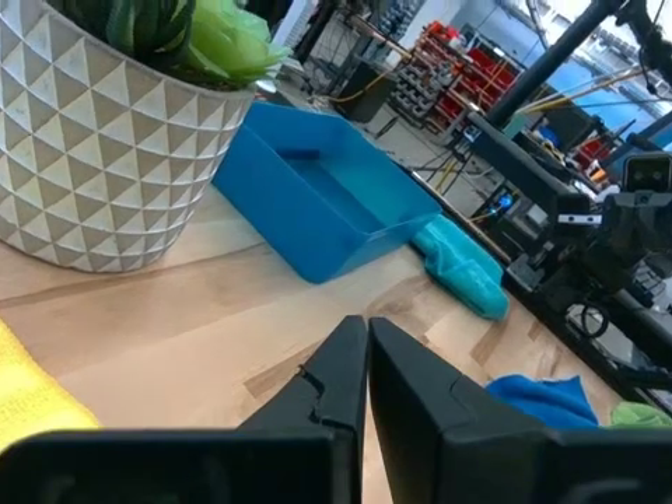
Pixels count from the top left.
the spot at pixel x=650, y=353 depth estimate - 32.8 inches
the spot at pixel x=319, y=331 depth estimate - 15.3 inches
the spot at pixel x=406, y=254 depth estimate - 25.1 inches
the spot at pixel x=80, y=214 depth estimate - 9.7 inches
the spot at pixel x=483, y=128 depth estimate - 54.8 inches
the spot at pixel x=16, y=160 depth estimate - 9.1 inches
